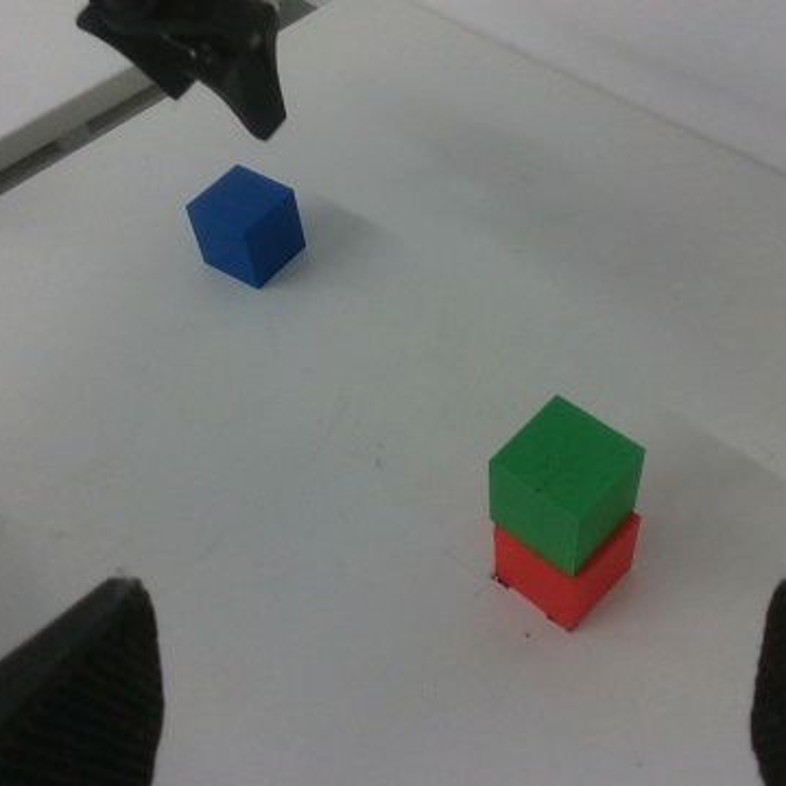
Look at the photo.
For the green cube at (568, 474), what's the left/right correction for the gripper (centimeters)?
right by 6.2

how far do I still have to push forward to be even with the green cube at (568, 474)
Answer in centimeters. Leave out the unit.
28.1

